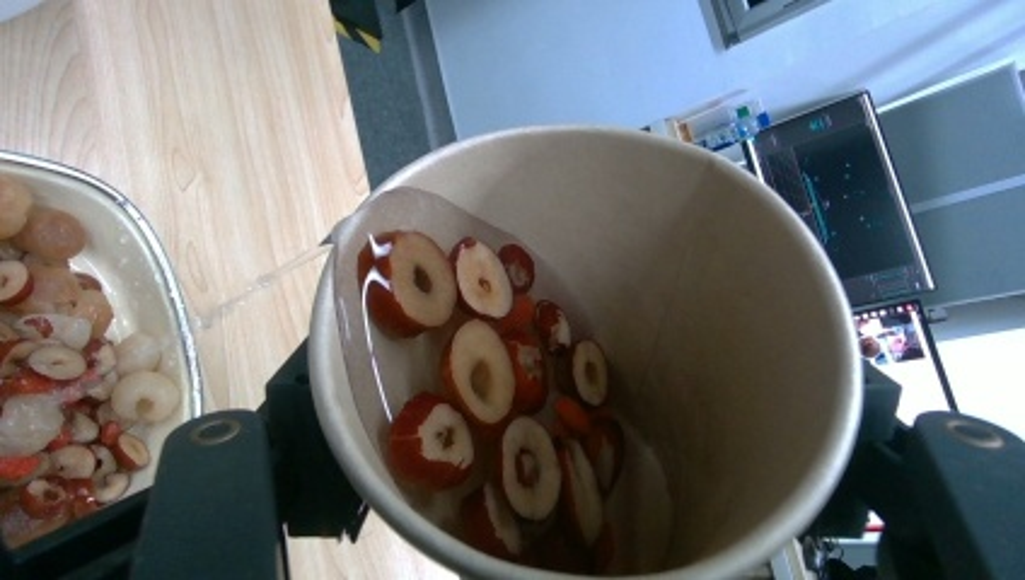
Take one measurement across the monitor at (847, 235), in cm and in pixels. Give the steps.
Physical size ≈ 57.8 cm
Edge pixels: (806, 115), (870, 302)
Size in the image = √((870 - 806)² + (302 - 115)²) = 198 px
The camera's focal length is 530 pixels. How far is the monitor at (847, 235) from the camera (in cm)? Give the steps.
Depth = focal length × physical size / size in the image = 530 × 57.8 / 198 = 154.7 cm
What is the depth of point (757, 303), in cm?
8.7
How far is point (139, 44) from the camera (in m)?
0.367
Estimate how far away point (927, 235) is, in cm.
164.8
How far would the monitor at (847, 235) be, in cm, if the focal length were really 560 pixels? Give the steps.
Depth = focal length × physical size / size in the image = 560 × 57.8 / 198 = 163.5 cm
